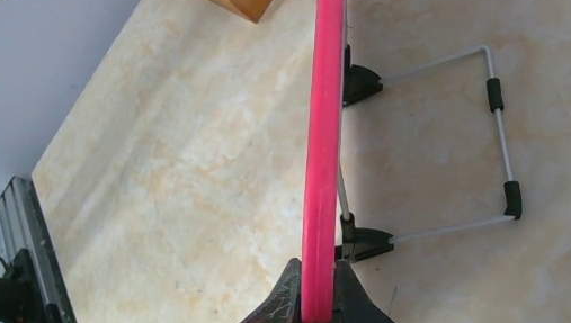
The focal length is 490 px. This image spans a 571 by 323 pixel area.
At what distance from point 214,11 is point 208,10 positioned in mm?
14

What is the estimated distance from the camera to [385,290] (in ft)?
1.21

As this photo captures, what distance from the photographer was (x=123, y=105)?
79.2cm

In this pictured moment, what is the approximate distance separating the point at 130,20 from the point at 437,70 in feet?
2.09

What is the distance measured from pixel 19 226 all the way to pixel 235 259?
0.56 metres

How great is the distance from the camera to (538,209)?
31.5 cm

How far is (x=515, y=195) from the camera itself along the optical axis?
1.068 ft

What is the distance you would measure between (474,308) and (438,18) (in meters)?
0.26

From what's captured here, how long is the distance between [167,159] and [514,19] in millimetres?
443

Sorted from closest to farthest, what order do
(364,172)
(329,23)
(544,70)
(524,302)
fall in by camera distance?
(329,23) < (524,302) < (544,70) < (364,172)

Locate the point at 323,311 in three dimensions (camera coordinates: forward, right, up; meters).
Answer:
(0.096, 0.008, -0.030)

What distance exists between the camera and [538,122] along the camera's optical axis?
1.109 ft

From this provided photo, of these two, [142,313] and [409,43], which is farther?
[142,313]

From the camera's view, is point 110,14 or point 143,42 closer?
point 143,42

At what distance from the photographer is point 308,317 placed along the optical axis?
9.6 cm

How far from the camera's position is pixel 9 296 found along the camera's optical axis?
28.47 inches

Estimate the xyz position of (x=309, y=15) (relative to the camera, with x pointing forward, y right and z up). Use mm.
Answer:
(560, 28, 163)

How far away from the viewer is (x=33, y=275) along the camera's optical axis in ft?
2.52

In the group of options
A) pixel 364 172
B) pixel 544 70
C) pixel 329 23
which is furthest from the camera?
pixel 364 172

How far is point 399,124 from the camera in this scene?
0.42m

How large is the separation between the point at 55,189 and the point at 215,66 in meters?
0.39

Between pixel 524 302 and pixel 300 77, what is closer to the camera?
pixel 524 302

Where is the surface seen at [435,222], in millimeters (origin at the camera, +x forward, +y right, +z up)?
(364, 116, -47)
